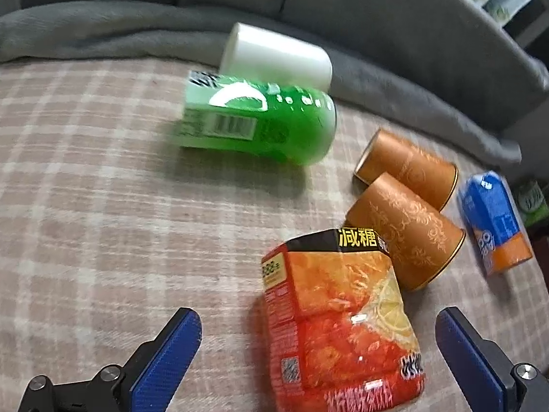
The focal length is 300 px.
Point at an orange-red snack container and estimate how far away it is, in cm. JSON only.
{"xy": [339, 334], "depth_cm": 12.7}
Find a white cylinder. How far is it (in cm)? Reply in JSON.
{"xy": [276, 54], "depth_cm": 22.0}
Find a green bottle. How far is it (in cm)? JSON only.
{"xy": [257, 120], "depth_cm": 19.7}
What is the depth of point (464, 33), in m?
0.299
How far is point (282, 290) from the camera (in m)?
0.148
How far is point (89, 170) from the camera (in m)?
0.168
